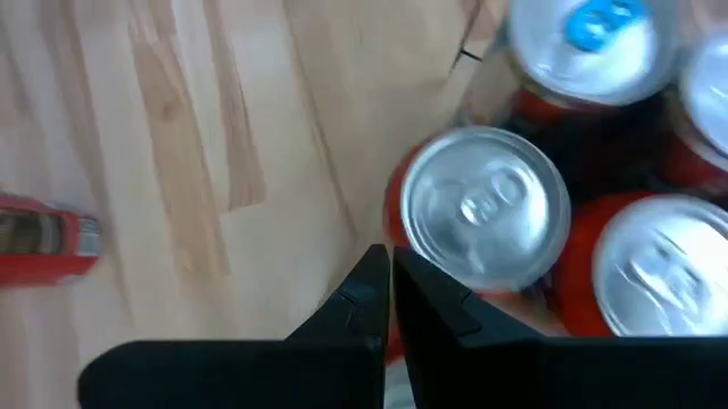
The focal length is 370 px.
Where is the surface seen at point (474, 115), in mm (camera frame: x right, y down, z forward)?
(53, -41, 170)

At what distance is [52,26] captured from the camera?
333 mm

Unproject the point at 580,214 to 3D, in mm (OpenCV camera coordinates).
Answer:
(81, 4, 134)

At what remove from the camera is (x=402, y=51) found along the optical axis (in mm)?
309

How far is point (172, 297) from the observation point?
292 millimetres

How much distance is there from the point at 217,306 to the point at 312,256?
3.31 inches

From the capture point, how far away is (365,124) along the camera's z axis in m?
0.302

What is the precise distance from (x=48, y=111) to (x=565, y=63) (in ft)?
1.307

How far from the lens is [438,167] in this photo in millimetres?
126

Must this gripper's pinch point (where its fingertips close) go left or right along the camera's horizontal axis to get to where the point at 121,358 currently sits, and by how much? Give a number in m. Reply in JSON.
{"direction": "left", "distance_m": 0.033}

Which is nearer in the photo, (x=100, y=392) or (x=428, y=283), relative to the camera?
(x=100, y=392)

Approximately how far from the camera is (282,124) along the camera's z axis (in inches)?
12.07

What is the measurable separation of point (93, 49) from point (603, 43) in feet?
1.279

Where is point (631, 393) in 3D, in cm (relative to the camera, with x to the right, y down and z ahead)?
(2.6, 1.9, 3.6)

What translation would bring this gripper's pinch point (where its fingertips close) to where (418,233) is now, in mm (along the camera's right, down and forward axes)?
(9, -8, 14)

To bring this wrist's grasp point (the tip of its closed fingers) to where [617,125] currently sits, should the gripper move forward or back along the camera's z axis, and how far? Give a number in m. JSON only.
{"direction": "forward", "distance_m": 0.028}

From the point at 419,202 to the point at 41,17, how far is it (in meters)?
0.412

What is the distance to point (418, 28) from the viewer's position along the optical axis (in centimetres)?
31.1

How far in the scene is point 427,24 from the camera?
0.311 meters

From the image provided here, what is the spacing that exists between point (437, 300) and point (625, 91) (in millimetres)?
100

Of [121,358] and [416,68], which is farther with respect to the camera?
[416,68]

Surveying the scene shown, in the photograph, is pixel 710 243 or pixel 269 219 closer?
pixel 710 243

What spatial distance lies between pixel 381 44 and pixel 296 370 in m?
0.315

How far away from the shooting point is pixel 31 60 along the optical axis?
1.080ft

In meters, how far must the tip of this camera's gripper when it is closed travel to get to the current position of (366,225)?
0.181

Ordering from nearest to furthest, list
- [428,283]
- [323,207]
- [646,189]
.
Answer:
[428,283] < [646,189] < [323,207]

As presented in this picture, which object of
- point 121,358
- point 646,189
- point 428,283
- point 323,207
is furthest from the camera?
point 323,207
